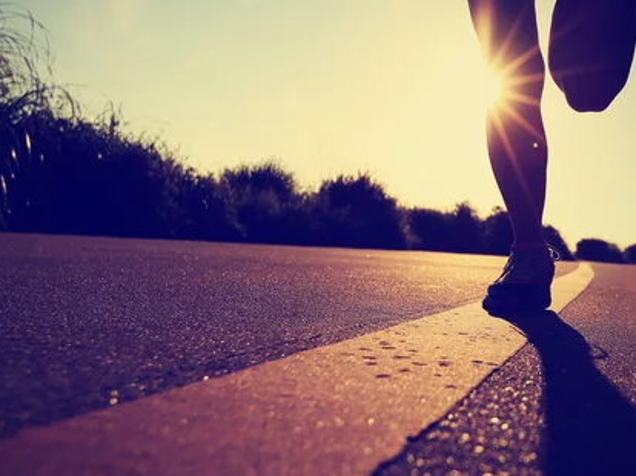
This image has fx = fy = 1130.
Estimate how far from the lens the running shoe at (524, 281) is. Measure in feet. Roughly is fine. Reply in plain English.
Maybe 7 ft.
